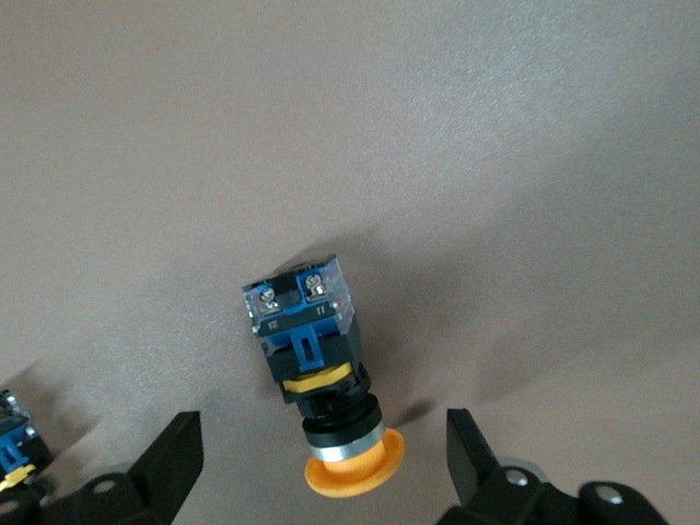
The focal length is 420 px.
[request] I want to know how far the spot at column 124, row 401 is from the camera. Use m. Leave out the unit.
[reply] 0.183
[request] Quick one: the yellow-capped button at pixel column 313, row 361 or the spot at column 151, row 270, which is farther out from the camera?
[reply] spot at column 151, row 270
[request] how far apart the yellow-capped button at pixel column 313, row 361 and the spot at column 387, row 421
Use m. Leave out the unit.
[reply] 0.058
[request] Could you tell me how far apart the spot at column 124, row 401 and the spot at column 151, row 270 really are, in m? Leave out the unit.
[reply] 0.060
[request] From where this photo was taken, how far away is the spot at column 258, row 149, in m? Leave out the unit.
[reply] 0.167
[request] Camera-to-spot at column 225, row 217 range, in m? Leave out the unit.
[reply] 0.171
